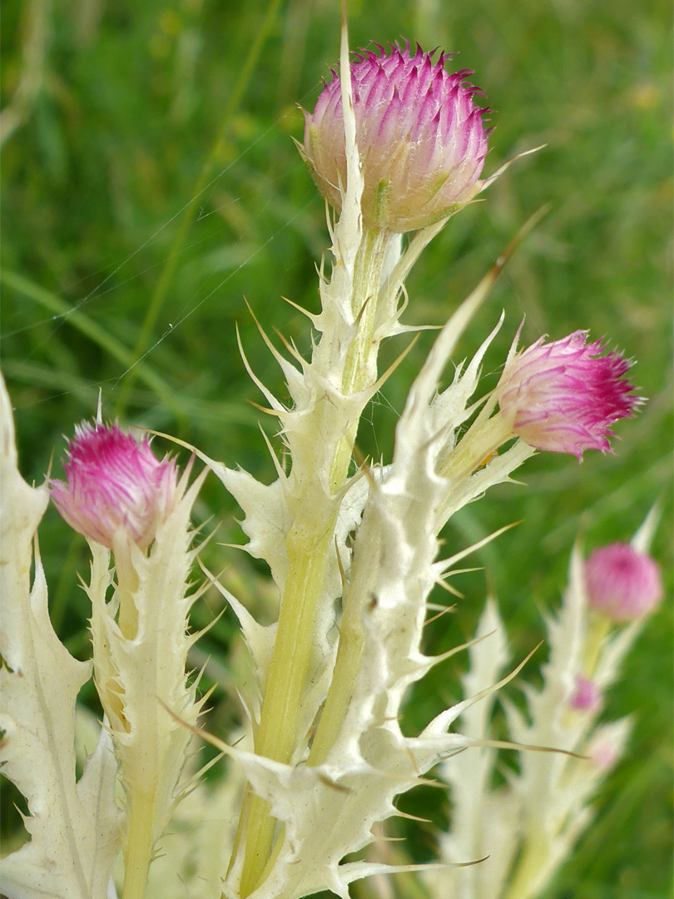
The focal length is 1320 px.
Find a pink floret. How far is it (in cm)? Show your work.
Location: (401, 137)
Edges: (352, 62), (448, 213)
Size in the image = √((448 − 352)² + (213 − 62)²) = 179 px
True size ≈ 1.9 cm
Distance from the camera = focal length × true size ÷ size in the image = 1320 × 1.9 ÷ 179 = 14.0 cm
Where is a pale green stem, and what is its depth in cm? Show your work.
Location: (312, 568)
Edges: (245, 891), (379, 235)
Size in the image = √((379 − 245)² + (891 − 235)²) = 670 px
True size ≈ 7.3 cm
Distance from the camera = focal length × true size ÷ size in the image = 1320 × 7.3 ÷ 670 = 14.4 cm
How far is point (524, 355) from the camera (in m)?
0.145
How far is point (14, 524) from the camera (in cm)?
13.3
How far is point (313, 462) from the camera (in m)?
0.140
